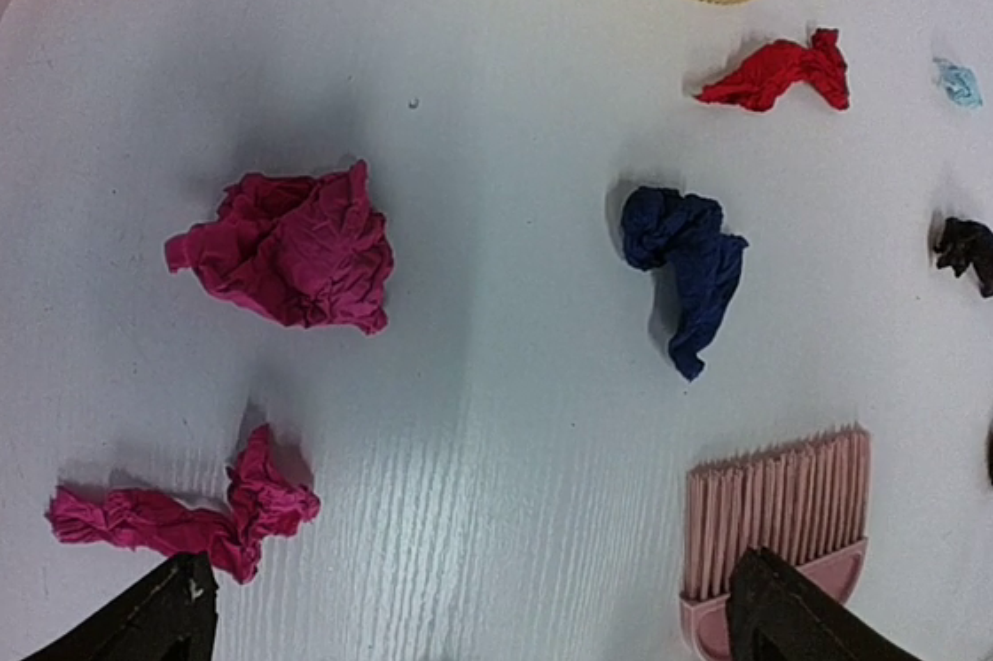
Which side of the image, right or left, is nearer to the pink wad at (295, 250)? Left.
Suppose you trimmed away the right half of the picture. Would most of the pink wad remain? Yes.
